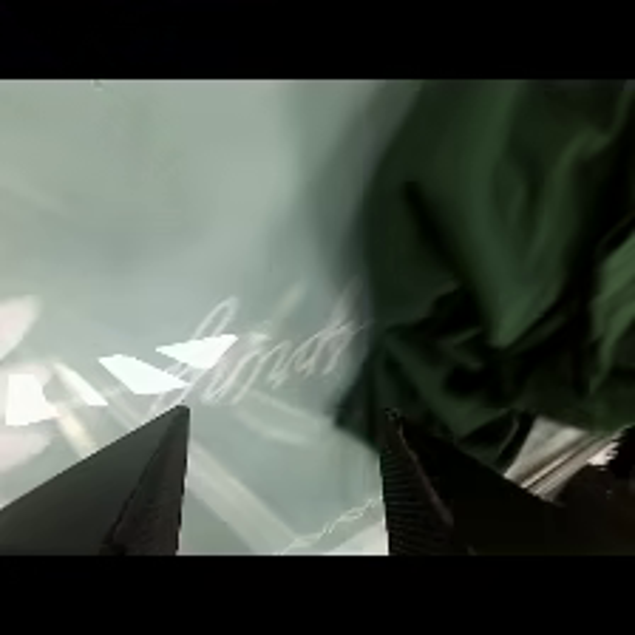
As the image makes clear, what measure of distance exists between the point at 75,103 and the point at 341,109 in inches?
3.75

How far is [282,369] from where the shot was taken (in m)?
0.265

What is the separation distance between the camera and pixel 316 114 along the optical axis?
0.736 feet

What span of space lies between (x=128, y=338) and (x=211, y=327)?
0.031m

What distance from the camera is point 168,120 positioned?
18.9 cm

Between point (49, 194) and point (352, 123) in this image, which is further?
point (352, 123)

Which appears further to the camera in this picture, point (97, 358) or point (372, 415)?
point (372, 415)

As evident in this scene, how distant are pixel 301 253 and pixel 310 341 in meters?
0.040

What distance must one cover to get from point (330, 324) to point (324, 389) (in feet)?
0.102

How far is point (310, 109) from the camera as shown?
22.2cm

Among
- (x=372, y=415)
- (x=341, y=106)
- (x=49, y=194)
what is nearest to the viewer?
(x=49, y=194)

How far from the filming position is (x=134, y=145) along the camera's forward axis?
0.607ft

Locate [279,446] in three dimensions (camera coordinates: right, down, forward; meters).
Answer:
(-0.007, 0.049, 0.284)

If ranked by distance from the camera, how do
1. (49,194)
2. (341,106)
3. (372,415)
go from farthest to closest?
1. (372,415)
2. (341,106)
3. (49,194)

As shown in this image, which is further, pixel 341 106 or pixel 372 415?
pixel 372 415

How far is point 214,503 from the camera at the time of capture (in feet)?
0.890

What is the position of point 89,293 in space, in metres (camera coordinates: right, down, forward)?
(-0.059, -0.010, 0.193)

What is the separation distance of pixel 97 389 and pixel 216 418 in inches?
2.15

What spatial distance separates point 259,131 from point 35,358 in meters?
0.095

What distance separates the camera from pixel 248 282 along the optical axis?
0.234 metres

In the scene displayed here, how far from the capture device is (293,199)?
0.764 feet

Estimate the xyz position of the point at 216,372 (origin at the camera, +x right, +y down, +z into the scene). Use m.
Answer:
(-0.028, 0.016, 0.241)

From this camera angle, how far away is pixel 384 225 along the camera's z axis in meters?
0.263
